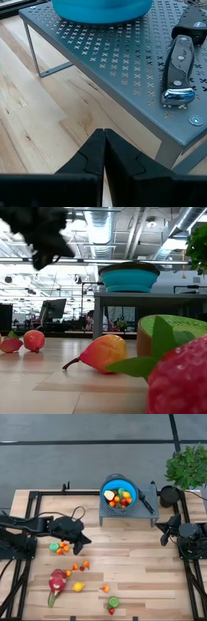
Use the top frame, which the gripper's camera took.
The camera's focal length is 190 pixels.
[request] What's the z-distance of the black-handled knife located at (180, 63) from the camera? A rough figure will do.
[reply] 16 cm, roughly.
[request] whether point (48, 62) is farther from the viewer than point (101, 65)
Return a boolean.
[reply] True
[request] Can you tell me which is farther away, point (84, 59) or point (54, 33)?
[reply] Point (54, 33) is more distant.
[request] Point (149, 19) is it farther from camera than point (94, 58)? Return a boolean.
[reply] True
